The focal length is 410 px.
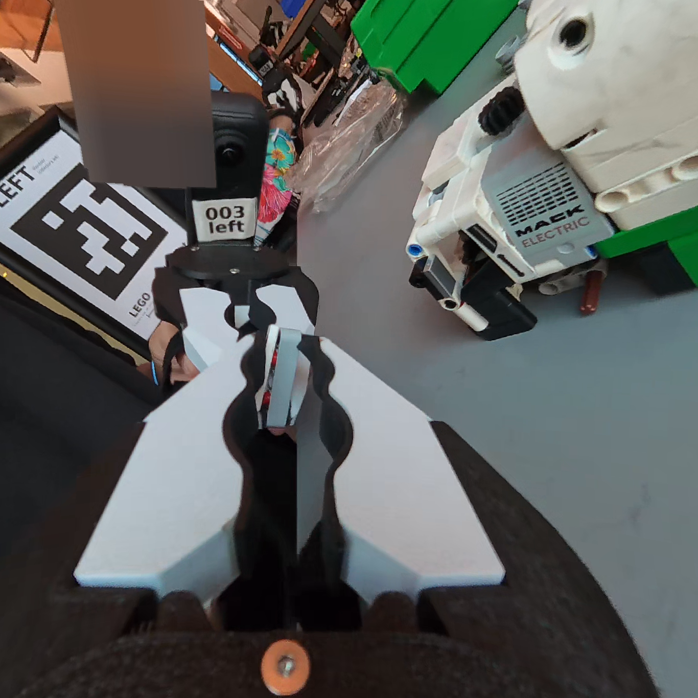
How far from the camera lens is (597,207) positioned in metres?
0.127

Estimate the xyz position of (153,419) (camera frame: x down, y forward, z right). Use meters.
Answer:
(0.017, 0.089, -0.046)

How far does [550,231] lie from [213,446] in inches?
4.67

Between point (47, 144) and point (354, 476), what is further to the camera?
point (47, 144)

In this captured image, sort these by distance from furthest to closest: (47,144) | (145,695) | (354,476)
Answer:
(47,144), (354,476), (145,695)

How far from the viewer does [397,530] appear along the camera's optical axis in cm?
7.0

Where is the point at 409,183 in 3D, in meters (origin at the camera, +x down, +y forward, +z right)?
(-0.139, 0.384, 0.047)

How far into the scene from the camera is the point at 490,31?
43.2 cm

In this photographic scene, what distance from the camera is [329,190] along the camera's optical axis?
53.9 centimetres

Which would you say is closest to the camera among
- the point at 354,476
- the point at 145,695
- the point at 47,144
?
the point at 145,695

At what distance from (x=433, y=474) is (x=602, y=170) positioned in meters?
0.091

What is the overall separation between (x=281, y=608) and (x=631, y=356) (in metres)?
0.184

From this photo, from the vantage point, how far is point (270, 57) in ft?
8.488

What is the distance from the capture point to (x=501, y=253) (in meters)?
0.150

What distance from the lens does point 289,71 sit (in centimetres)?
222.4

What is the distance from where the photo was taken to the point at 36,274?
1.617ft

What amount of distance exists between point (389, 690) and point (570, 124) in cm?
12.2

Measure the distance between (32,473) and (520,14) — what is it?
52.5 cm

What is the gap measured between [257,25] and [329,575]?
6.266m

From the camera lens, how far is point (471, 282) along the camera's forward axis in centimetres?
16.9

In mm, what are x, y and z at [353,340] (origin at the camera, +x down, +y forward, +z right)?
(-3, 294, 0)
